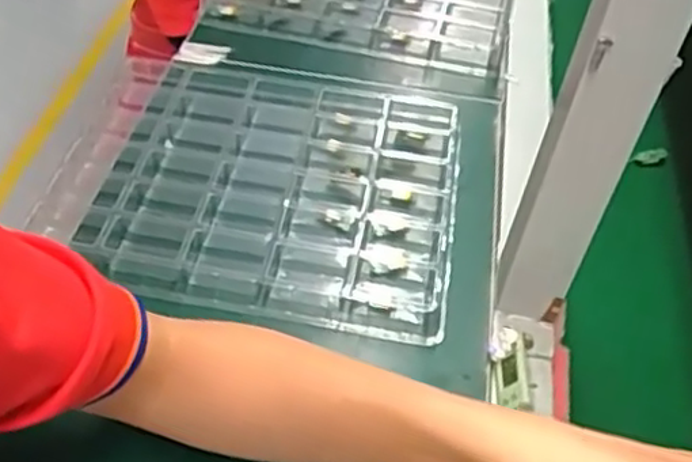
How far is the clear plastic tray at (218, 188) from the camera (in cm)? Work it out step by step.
Endpoints: (33, 217), (450, 283)
True size ~ 32.8 cm
Size in the image = sqrt((450 - 33)**2 + (283 - 217)**2) = 422 px
Focal length ~ 810 px
Depth = focal length * true size / size in the image = 810 * 32.8 / 422 = 63.0 cm
